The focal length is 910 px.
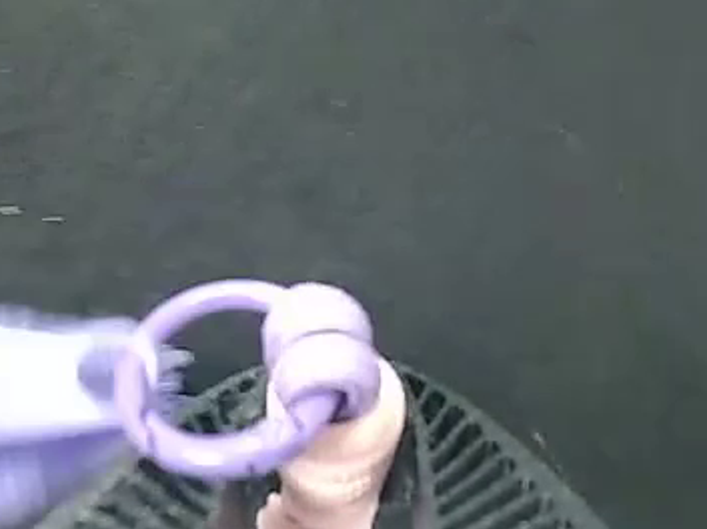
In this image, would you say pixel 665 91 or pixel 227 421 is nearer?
pixel 227 421

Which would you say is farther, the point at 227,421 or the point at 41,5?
the point at 41,5

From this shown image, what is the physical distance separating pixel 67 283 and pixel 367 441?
0.215m

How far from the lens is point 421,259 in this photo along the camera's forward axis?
31.5 cm

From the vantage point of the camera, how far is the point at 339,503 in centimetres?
12.5

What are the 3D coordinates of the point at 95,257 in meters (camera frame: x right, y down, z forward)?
(-0.087, -0.002, 0.310)

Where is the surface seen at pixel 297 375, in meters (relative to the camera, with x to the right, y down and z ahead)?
(-0.007, 0.013, 0.110)

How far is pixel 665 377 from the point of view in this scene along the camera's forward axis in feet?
1.018

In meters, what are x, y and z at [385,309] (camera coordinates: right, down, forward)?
(0.011, 0.015, 0.311)

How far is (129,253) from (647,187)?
7.26 inches

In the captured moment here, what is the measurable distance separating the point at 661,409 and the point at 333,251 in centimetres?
12.4

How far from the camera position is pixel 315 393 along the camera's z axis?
0.111 metres

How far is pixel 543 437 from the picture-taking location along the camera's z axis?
30.4 centimetres

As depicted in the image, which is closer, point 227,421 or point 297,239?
point 227,421

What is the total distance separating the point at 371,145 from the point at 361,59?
33mm

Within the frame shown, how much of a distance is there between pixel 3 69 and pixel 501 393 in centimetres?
20.7

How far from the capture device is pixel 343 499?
0.406 ft

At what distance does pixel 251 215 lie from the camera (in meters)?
0.315

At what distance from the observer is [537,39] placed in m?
0.334

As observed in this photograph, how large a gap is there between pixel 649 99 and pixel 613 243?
5.8 cm

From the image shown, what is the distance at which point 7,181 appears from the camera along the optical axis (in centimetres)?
31.4
